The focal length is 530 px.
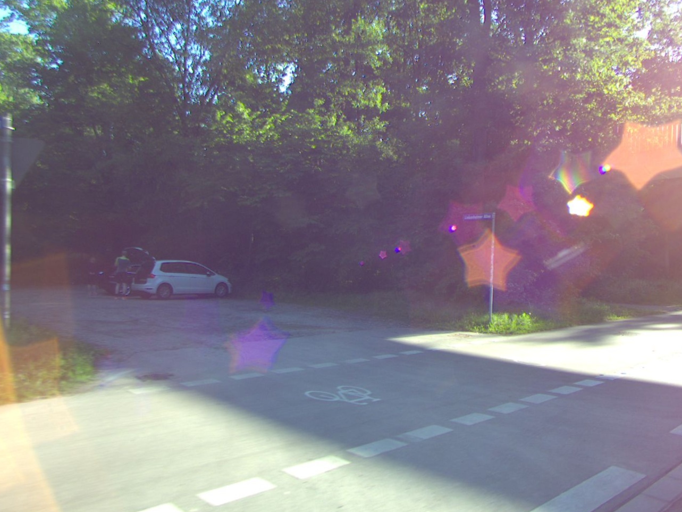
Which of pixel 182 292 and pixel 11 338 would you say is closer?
pixel 11 338

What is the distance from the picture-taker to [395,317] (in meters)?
14.8

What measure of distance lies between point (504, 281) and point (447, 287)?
13.8ft

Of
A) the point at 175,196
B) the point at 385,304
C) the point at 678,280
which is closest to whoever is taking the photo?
the point at 385,304

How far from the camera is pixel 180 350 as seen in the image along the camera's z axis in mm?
9150

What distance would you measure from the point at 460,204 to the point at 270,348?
8891 mm

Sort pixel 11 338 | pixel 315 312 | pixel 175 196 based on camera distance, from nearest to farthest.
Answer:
pixel 11 338, pixel 315 312, pixel 175 196

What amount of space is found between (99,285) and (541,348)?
64.8 feet

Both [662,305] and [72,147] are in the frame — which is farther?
[72,147]

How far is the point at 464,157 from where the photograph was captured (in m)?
17.8

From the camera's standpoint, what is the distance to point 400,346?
10182mm

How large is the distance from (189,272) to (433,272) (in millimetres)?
10010

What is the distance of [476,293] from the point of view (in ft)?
59.3

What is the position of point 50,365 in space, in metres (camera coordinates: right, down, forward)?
(-3.88, 1.40, 6.97)

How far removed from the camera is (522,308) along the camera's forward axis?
15912 mm

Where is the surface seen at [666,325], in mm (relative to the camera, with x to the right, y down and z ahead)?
(8942, 1832, 14591)

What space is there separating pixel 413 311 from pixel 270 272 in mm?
9709

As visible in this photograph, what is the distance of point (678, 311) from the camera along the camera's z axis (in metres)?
19.0

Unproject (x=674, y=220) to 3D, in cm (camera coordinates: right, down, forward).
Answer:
(2012, -207, 3218)

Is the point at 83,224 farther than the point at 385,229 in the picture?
Yes

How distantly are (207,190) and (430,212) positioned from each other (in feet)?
31.3

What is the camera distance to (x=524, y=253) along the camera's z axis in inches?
674

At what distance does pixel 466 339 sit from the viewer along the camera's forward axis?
11.1 metres
